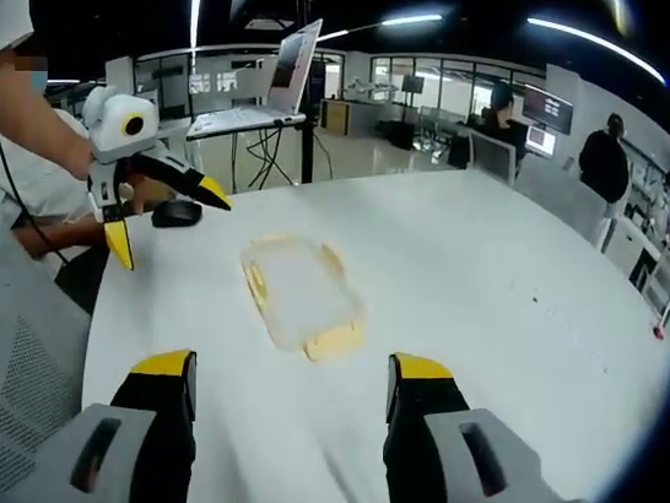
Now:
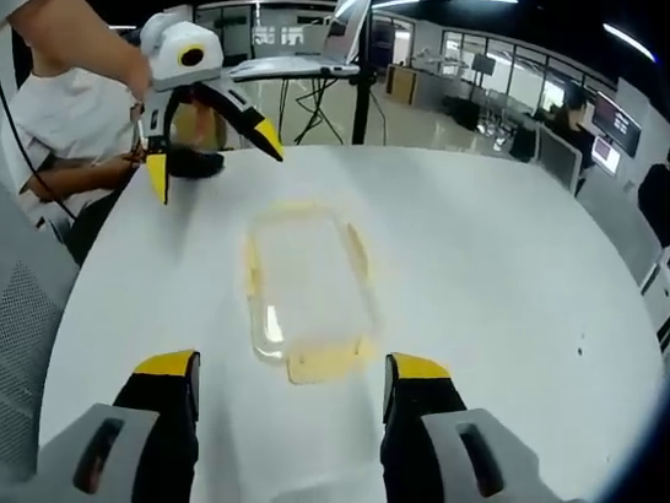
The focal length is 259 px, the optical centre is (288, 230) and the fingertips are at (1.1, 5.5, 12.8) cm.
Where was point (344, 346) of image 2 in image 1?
[344, 327]
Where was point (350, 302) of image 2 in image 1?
[337, 298]
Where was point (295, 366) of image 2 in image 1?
[311, 347]
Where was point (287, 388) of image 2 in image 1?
[307, 364]
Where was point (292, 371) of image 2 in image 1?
[310, 351]
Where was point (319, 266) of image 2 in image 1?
[306, 278]
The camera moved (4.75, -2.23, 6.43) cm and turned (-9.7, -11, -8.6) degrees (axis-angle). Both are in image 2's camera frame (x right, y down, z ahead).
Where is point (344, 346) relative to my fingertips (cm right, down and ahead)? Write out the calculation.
In image 1: (344, 327)
Lens distortion: small
Corrected for the turn = (344, 327) rotated by (9.7, 11, 8.6) degrees = (382, 294)
Parallax in y = 294 − 346 = -52 px
Pixels from centre = 294 − 230 = 64 px
Depth = (focal length × move down − pixels from centre × move ahead) ÷ parallax = (259 × (-2.23) − 64 × 6.43) ÷ (-52) = (-577.57 − 411.52) ÷ (-52) = -989.09 ÷ (-52) = 19.0 cm
Right of the camera ≈ 4.5 cm
Down from the camera ≈ 9.4 cm
Offset = (right, down, depth) − fingertips = (4.5, 9.4, 19.0) − (1.1, 5.5, 12.8) = (3.4, 3.9, 6.2) cm
Between the fingers? no
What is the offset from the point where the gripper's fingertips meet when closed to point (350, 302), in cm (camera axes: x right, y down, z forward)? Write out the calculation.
In image 1: (337, 298)
Lens distortion: small
Corrected for the turn = (337, 298) rotated by (9.7, 11, 8.6) degrees = (381, 265)
Parallax in y = 265 − 302 = -37 px
Pixels from centre = 265 − 230 = 35 px
Depth = (focal length × move down − pixels from centre × move ahead) ÷ parallax = (259 × (-2.23) − 35 × 6.43) ÷ (-37) = (-577.57 − 225.05) ÷ (-37) = -802.62 ÷ (-37) = 21.7 cm
Right of the camera ≈ 5.4 cm
Down from the camera ≈ 6.3 cm
Offset = (right, down, depth) − fingertips = (5.4, 6.3, 21.7) − (1.1, 5.5, 12.8) = (4.3, 0.8, 8.9) cm
Between the fingers? no
